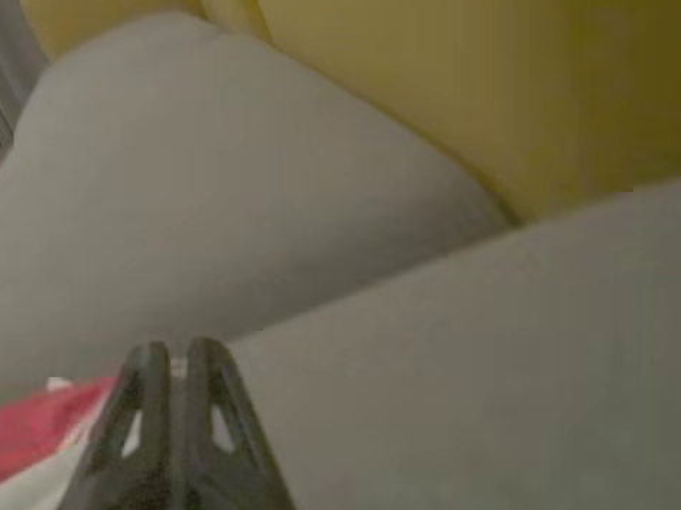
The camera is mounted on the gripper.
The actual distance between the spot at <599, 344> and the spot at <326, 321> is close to 0.13 metres.
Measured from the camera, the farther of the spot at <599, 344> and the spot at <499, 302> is the spot at <499, 302>.
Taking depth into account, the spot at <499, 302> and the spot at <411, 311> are 0.04 metres apart.
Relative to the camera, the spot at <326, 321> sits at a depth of 0.37 metres.
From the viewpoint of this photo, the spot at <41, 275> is 0.58 metres away.
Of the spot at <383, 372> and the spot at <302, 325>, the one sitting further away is the spot at <302, 325>.
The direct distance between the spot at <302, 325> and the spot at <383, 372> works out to 0.08 metres.
